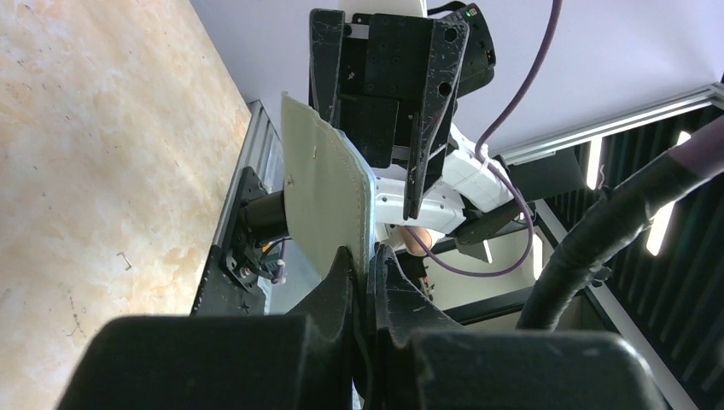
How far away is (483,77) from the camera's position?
0.329 meters

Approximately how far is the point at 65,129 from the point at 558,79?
795 millimetres

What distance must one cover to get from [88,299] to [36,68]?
16.5 cm

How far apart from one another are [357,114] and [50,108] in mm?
218

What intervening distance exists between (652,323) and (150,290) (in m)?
4.294

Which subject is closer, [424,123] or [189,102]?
[424,123]

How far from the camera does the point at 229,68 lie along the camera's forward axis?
26.08 inches

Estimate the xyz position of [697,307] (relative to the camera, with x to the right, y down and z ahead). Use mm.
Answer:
(2568, 802, 2847)

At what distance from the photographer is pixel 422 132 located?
21.2 cm

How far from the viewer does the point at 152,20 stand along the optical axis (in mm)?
423

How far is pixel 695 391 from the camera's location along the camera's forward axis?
123.44 inches

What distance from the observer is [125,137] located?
0.324m

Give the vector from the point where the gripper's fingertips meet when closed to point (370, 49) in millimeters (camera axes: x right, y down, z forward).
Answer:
(2, -119, 86)

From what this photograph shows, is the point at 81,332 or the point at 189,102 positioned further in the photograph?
the point at 189,102

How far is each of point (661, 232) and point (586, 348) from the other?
3.759 metres

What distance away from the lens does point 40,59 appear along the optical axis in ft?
0.857

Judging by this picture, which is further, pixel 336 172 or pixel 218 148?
pixel 218 148

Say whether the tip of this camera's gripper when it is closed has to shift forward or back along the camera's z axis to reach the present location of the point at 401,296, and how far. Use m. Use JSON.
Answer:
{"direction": "back", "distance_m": 0.053}

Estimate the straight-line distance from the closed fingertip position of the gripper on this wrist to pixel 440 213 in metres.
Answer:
0.398

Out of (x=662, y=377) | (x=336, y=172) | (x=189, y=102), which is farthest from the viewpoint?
(x=662, y=377)

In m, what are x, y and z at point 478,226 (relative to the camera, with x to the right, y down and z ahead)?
(0.165, 0.032, 0.551)

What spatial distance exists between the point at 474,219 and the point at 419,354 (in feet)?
1.789

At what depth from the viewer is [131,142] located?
0.330m

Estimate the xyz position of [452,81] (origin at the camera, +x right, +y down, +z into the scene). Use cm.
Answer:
(5.0, -7.4, 22.0)

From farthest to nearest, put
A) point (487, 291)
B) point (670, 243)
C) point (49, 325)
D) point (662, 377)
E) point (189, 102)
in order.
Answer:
point (487, 291) → point (662, 377) → point (670, 243) → point (189, 102) → point (49, 325)

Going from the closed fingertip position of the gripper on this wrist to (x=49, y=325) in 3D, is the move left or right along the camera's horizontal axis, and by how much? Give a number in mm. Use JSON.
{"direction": "left", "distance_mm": 187}

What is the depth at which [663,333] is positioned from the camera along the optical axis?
3.342 meters
